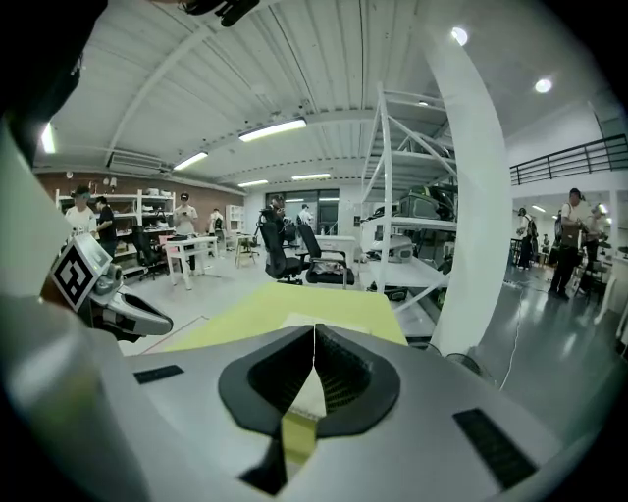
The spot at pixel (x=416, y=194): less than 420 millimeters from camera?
no
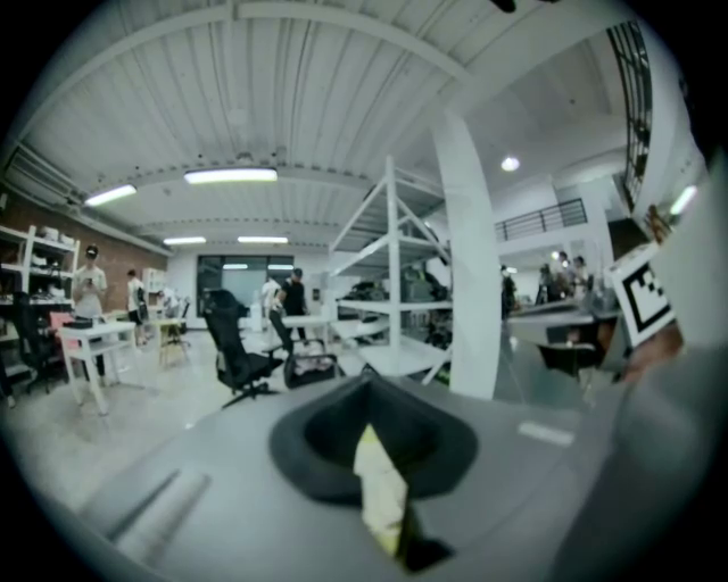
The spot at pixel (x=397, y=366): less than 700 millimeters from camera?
no
